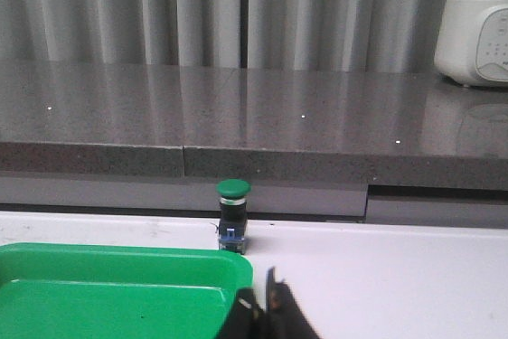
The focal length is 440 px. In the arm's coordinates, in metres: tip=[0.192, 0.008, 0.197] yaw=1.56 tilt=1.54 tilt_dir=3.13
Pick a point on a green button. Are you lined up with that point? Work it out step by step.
Green button: pixel (233, 189)
Spot straight below the gripper: below the image
Error right in the image: about -0.031 m
Error up in the image: about 0.339 m
Image right, in the arm's axes = (cos(yaw), sin(yaw)) = (cos(1.56), sin(1.56)) = (0.011, 1.000)
Image up, in the arm's axes = (-sin(yaw), cos(yaw)) = (-1.000, 0.011)
Move = error right * image right + error up * image up = -0.031 * (0.011, 1.000) + 0.339 * (-1.000, 0.011) = (-0.339, -0.027) m
New position = tip + move = (0.192, 0.008) + (-0.339, -0.027) = (-0.147, -0.019) m
Distance to move = sqrt((-0.339)^2 + (-0.027)^2) = 0.340 m
Lined up (within 0.02 m)? 0.340 >= 0.02, so no
